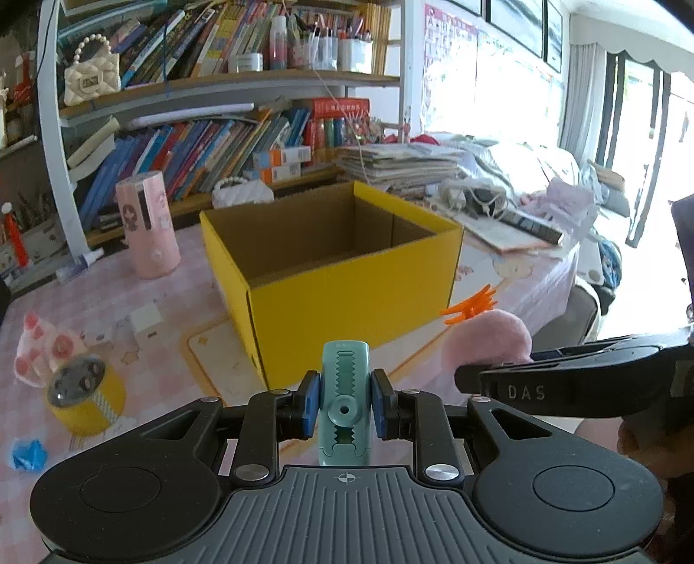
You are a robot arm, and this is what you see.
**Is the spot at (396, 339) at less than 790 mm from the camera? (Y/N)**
Y.

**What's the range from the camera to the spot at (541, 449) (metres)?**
0.060 m.

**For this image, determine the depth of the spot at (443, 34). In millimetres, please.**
1122 mm.

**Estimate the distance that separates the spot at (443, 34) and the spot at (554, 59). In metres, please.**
1.799 m.

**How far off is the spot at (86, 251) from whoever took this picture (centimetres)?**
50.3 cm.

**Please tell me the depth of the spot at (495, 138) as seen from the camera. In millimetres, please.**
1620 mm.

